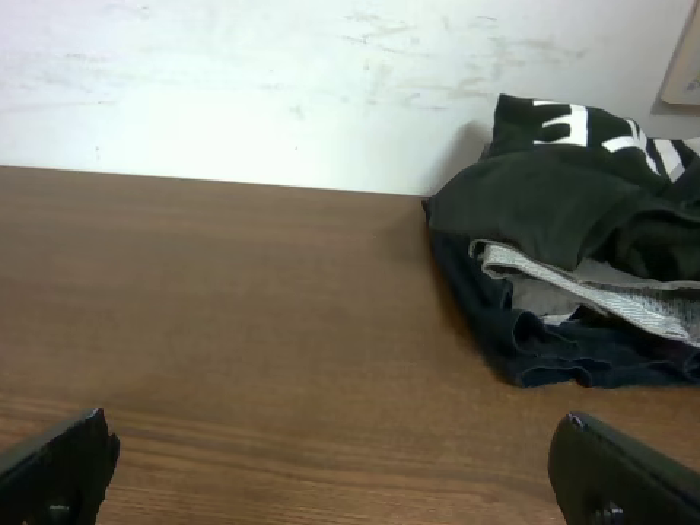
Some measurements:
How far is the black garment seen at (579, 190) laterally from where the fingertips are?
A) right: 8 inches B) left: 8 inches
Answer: A
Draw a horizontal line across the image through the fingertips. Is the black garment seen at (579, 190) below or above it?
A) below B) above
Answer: B
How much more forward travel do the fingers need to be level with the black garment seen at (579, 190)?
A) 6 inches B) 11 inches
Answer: B
